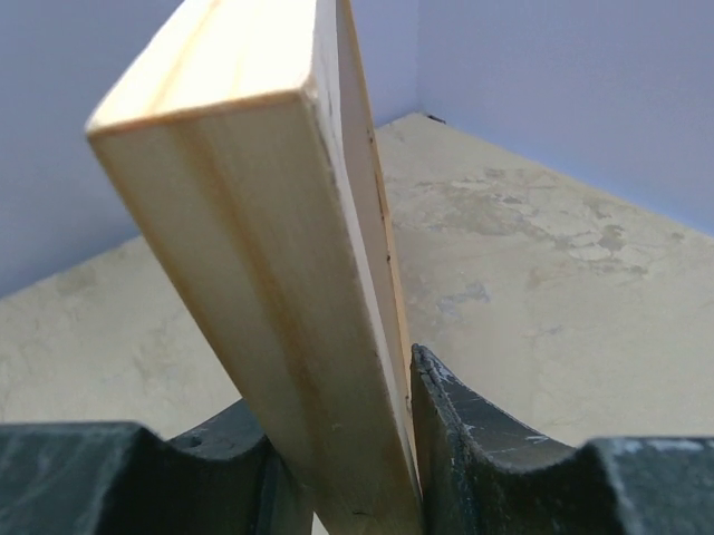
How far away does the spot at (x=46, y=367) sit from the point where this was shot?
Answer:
18.2 in
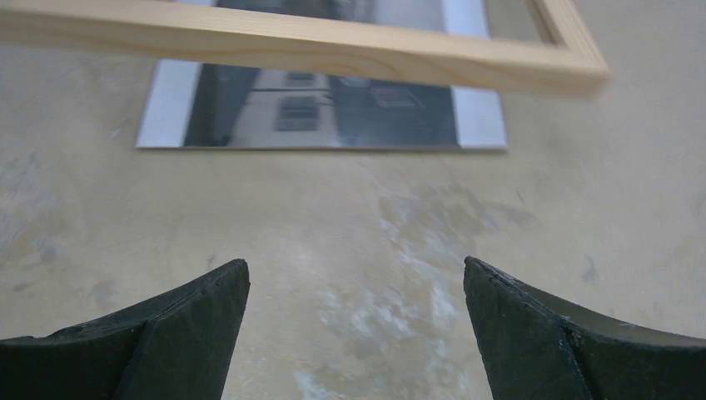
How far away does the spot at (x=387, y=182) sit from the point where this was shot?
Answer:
11.2 in
